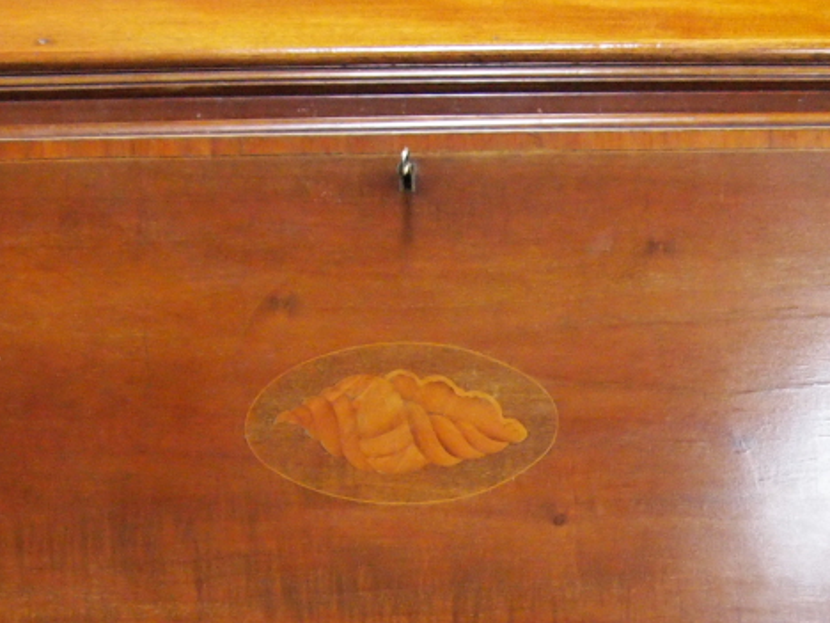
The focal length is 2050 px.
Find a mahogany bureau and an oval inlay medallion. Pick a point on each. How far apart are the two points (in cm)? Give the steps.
Mahogany bureau: pixel (433, 574), depth: about 91.9 cm
Oval inlay medallion: pixel (401, 423), depth: about 93.4 cm
Gap in the image plane: about 7.0 cm
Depth gap = 93.4 - 91.9 = 1.5 cm
Straight-line distance = sqrt(gap in the image plane^2 + depth gap^2) = sqrt(7.0^2 + 1.5^2) = 7.2 cm
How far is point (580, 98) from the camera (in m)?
0.972
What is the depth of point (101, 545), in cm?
92.4
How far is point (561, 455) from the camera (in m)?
0.929
